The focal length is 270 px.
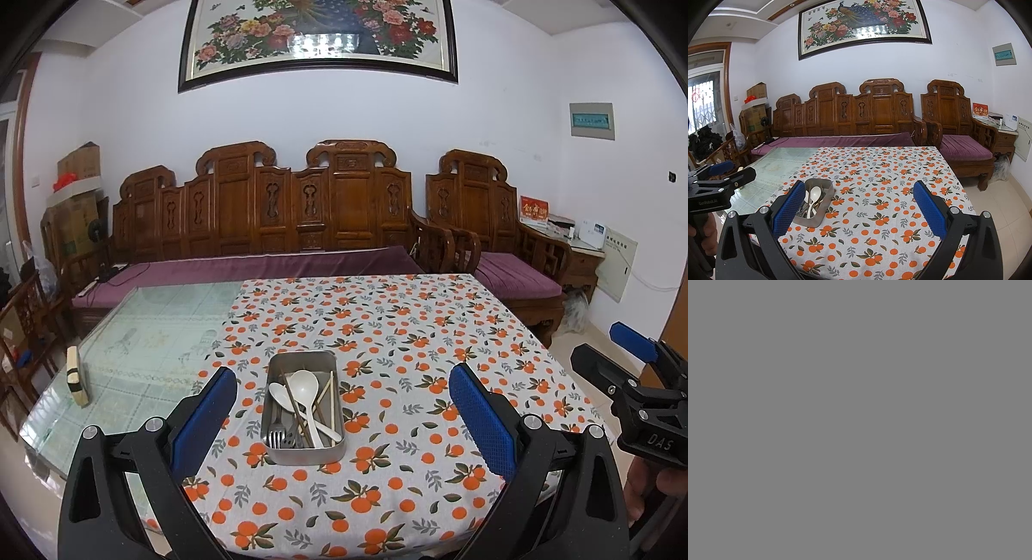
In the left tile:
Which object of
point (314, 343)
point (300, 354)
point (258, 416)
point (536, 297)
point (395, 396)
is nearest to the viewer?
point (258, 416)

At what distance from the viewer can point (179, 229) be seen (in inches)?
56.39

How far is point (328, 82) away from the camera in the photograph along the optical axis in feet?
3.953

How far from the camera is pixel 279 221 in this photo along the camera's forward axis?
1.468m

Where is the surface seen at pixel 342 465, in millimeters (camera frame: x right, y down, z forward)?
(0, 256, 334)

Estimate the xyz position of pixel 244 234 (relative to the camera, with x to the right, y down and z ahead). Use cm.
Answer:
(-58.5, -34.4, 146.7)

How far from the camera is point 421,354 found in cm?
55.9

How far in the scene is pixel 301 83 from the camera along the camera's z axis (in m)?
1.197

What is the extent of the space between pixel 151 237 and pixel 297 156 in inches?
44.52

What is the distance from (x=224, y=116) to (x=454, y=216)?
62.30 inches

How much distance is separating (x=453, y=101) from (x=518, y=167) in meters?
0.651

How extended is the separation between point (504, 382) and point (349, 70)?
5.595 ft

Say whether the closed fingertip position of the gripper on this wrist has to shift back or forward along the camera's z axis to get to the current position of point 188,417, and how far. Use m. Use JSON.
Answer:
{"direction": "back", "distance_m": 0.058}

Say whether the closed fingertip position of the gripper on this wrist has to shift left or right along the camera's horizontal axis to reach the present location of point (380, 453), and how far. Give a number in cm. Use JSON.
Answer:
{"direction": "right", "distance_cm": 5.7}

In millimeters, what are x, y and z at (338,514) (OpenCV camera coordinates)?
(-8, 295, 261)

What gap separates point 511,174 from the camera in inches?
56.73

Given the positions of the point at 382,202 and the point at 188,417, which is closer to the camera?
the point at 188,417

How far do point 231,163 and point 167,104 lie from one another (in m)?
0.739

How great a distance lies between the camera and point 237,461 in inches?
12.83

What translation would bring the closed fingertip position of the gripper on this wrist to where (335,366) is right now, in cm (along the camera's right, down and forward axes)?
(-1.4, 10.2, 35.1)

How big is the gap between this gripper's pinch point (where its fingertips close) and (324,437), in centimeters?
31.4

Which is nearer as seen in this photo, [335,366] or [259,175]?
[335,366]

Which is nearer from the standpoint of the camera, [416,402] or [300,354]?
[416,402]

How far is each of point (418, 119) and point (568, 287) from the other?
56.07 inches

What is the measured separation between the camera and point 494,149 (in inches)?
54.54

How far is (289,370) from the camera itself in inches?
19.66

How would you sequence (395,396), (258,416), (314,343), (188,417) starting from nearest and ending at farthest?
(188,417) < (258,416) < (395,396) < (314,343)
